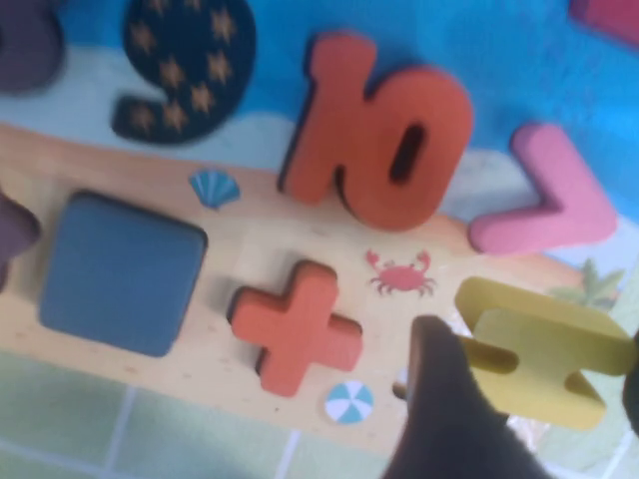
* **camera range to pixel (x=342, y=41):** 14.1 cm.
* **range to pixel (x=50, y=145):** 14.9 cm.
* **d(pixel (x=342, y=41), pixel (x=50, y=145)):** 7.5 cm.
